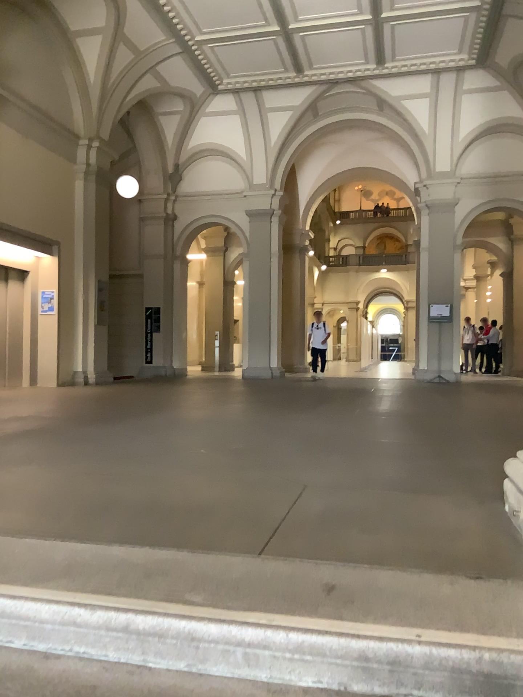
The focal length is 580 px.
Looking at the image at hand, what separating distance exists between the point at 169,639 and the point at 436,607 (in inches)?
26.9

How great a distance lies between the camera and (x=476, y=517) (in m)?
2.26

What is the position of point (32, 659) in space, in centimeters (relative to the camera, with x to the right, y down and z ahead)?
(-58, 81, 148)

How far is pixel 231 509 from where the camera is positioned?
2355 mm

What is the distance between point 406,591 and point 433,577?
14 centimetres

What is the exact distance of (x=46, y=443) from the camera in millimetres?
4012

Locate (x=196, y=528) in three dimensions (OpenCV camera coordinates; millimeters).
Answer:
(-231, 675, 2096)

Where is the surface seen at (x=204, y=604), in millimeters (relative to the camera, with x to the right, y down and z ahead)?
(-143, 672, 1484)

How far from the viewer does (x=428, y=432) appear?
4.45 meters

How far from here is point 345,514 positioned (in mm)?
2305

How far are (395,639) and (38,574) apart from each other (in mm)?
993

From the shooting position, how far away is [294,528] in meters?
2.12

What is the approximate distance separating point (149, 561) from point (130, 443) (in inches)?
90.9

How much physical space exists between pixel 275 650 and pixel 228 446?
2539 mm

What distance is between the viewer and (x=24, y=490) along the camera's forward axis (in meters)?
2.67

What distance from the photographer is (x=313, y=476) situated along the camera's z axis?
2.99 m

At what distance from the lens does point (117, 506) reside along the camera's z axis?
2.38m
